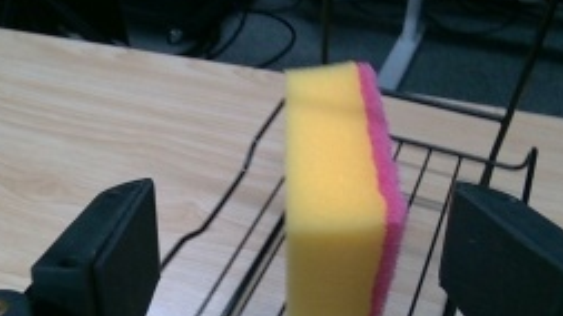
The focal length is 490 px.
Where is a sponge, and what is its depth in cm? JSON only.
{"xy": [346, 205], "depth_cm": 12.0}
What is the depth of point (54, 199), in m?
0.333
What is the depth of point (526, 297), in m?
0.076
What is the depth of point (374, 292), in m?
0.138
